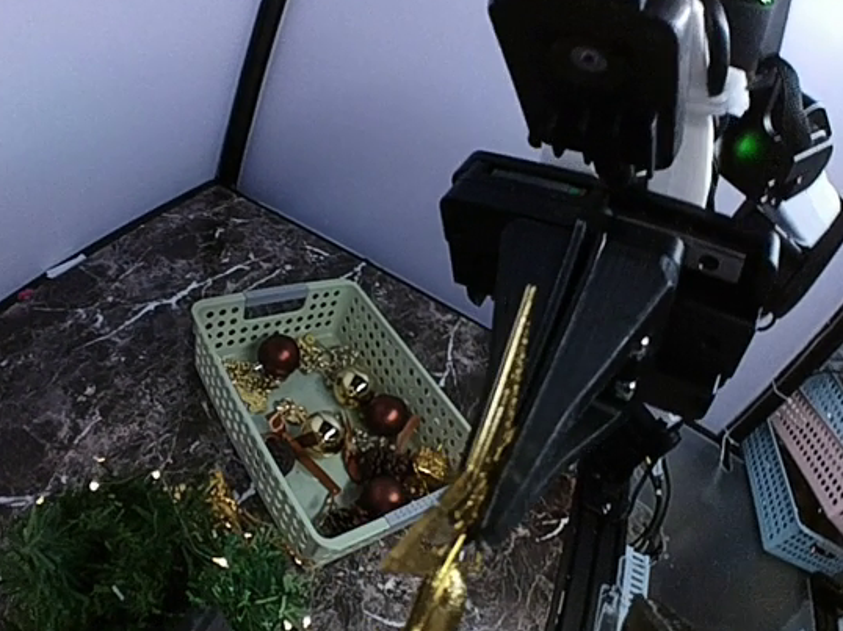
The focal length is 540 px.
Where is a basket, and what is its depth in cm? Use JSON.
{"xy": [790, 540], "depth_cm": 65.5}
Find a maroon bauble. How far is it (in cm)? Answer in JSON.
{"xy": [278, 351], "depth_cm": 57.5}
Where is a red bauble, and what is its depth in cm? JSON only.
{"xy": [378, 497], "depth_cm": 49.4}
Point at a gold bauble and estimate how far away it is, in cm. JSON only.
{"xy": [351, 387], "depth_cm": 58.7}
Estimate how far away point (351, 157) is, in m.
0.827
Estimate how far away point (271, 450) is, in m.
0.488
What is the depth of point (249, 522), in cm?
47.1
